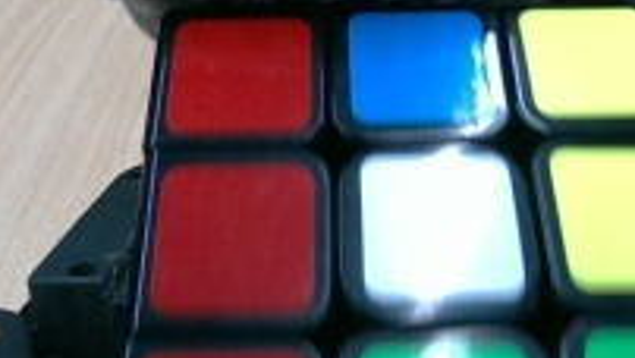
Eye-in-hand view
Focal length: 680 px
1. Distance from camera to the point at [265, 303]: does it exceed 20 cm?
No
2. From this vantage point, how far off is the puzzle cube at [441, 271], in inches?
2.7 in, roughly.
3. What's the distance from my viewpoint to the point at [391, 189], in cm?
About 7.5 cm.
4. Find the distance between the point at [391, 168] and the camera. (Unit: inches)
I'd estimate 3.0 in.
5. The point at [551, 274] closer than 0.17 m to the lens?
Yes
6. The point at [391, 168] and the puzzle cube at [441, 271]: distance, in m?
Roughly 0.014 m in a straight line.
